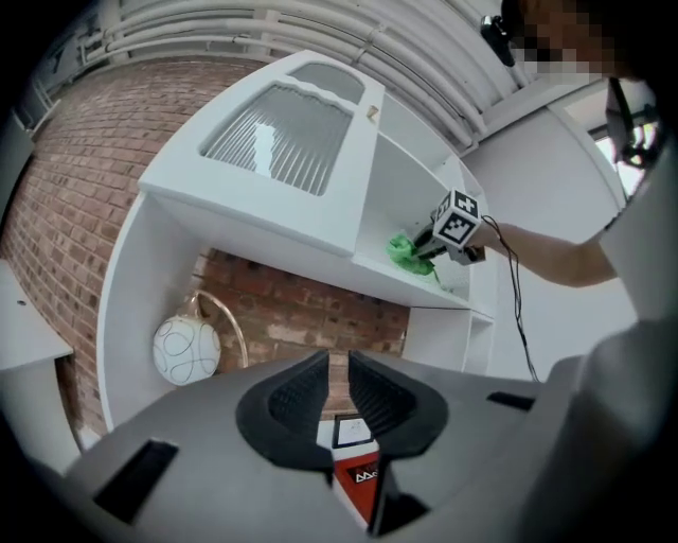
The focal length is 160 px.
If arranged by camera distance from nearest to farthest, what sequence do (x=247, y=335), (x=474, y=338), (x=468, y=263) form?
1. (x=468, y=263)
2. (x=247, y=335)
3. (x=474, y=338)

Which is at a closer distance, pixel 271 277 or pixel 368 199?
pixel 271 277

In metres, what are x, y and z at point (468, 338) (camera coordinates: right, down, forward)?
(0.362, 0.187, 0.350)

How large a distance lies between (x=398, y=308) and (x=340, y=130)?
2.082 feet

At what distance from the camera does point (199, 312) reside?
24.6 centimetres

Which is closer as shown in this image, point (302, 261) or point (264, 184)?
point (264, 184)

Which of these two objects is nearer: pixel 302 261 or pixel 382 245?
pixel 302 261

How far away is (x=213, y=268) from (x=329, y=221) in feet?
1.328

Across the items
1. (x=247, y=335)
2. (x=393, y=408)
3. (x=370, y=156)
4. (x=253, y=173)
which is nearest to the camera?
(x=393, y=408)

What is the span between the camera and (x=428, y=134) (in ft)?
1.551

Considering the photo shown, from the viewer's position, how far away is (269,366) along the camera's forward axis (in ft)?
0.251

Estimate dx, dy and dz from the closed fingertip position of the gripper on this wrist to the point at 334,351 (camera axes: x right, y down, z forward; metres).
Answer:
(-0.019, 0.220, 0.399)

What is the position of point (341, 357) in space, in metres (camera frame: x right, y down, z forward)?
(0.014, 0.303, 0.517)

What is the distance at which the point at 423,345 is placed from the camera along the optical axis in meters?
0.468

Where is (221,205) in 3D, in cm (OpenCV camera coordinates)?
(-12.6, -7.2, 14.5)

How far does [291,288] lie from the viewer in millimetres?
482

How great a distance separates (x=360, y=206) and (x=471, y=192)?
0.858m

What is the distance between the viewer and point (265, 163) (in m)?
0.175

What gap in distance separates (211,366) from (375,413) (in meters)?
0.300

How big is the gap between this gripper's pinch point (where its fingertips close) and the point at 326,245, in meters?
0.120

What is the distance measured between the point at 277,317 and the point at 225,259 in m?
0.231

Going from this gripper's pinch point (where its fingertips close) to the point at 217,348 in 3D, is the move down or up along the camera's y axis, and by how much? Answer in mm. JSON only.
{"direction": "down", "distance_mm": 93}

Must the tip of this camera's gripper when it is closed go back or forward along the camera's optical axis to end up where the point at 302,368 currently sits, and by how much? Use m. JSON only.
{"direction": "back", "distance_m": 0.032}

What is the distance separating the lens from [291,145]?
0.634ft

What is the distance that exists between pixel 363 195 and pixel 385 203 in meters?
0.356

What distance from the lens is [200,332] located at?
0.718 feet

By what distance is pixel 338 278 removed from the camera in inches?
14.08
